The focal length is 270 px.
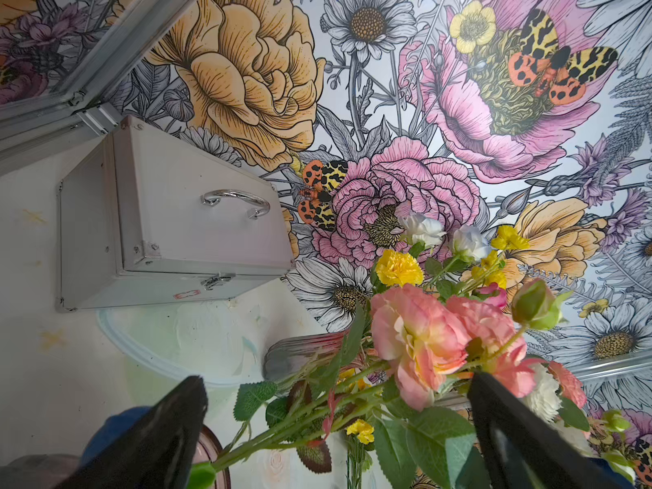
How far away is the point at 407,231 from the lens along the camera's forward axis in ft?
1.482

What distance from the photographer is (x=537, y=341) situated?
2.482ft

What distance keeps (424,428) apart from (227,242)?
11.45 inches

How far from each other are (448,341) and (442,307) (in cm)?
2.0

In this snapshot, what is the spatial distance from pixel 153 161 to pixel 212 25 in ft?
0.816

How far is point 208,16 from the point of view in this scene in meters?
0.408

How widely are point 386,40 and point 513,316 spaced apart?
39.8 cm

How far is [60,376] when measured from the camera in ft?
1.011

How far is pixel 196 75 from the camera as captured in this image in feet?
1.500

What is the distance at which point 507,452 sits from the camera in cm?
8.1

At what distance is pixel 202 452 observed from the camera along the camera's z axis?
0.602ft

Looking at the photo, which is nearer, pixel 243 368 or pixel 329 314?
pixel 243 368

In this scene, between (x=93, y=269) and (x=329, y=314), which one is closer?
(x=93, y=269)

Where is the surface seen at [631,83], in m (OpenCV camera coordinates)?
(0.476, -0.234, 0.394)

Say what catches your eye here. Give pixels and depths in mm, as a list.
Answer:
- ruffled heads (397, 267): 378 mm

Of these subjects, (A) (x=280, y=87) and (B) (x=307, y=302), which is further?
(B) (x=307, y=302)

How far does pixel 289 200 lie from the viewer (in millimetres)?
574

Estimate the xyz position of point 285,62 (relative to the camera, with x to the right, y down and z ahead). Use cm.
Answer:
(-6.3, -26.9, 43.0)
